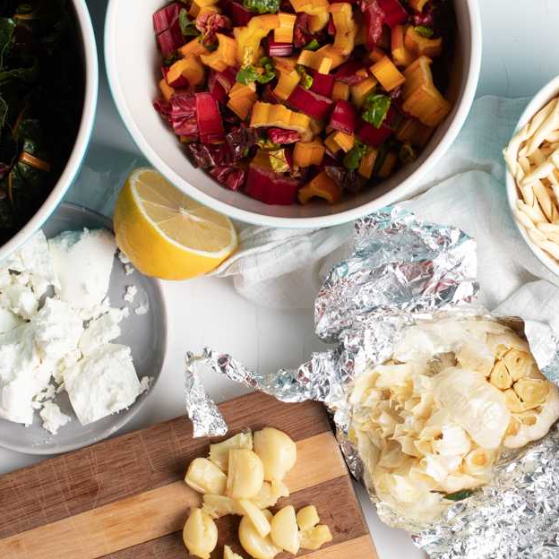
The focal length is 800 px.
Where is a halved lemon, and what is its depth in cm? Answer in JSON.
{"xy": [168, 228], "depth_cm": 43.0}
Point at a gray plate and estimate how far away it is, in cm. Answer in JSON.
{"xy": [74, 435], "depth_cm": 47.5}
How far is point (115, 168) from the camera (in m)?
0.478
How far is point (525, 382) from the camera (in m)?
0.458
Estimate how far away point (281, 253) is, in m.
0.468
